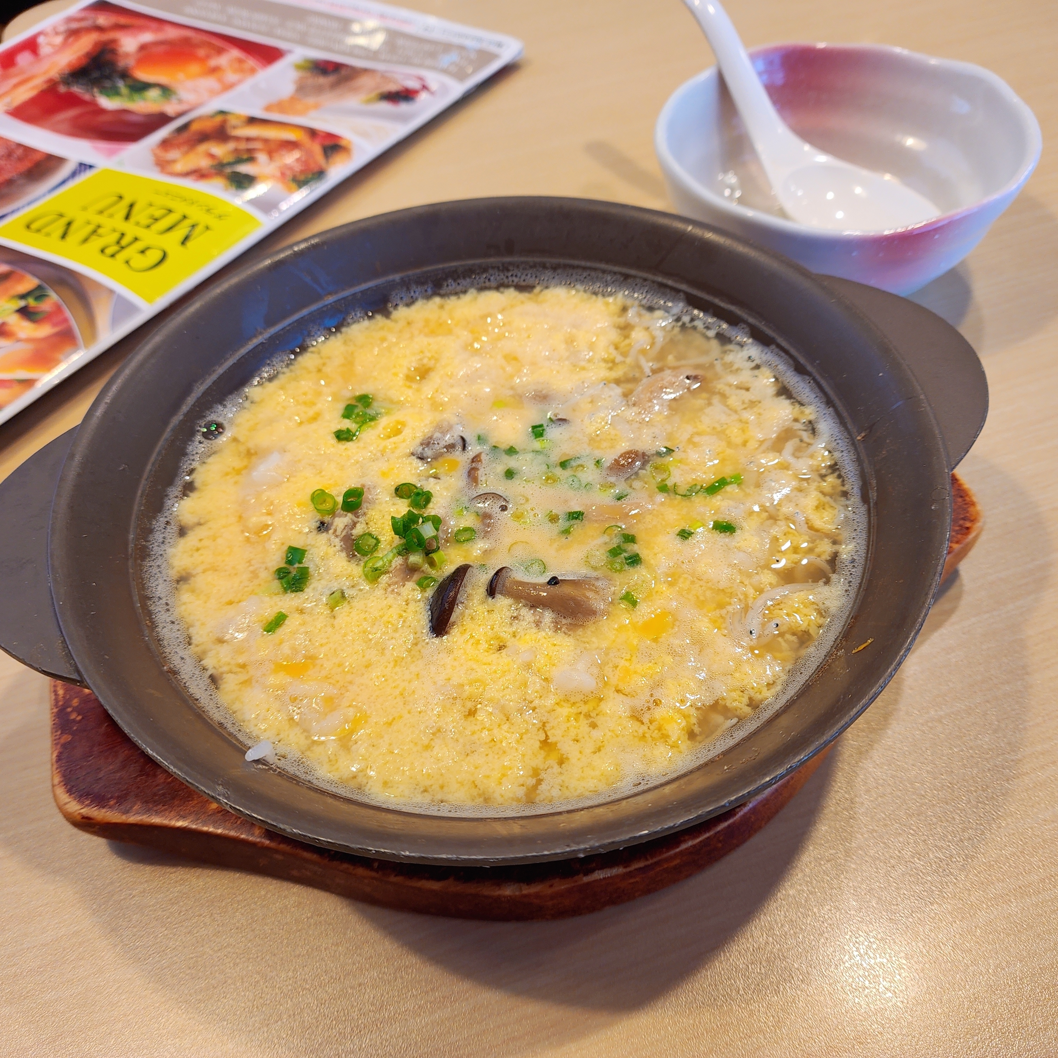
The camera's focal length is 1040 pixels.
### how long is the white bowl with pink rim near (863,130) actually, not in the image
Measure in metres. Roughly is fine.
0.13 m

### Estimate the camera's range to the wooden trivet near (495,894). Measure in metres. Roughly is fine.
0.21 m

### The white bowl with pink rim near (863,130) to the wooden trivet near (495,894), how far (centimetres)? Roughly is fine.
29 cm

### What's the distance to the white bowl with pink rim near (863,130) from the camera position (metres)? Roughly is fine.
0.36 m

